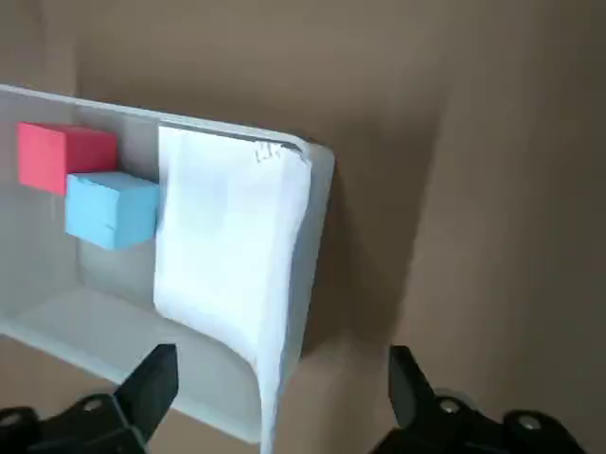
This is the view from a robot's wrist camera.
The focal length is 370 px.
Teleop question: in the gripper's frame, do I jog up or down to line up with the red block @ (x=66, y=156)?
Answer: up
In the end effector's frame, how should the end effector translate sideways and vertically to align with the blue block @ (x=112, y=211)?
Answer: left by 17.2 cm / up by 4.7 cm
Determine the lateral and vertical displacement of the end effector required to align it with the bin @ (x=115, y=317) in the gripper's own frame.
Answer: left by 20.9 cm / down by 7.7 cm
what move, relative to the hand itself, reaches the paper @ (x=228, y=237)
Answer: left by 7.1 cm / up by 1.8 cm / forward by 21.5 cm
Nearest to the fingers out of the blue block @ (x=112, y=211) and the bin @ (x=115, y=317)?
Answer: the blue block
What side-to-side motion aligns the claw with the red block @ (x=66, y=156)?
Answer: left by 21.9 cm
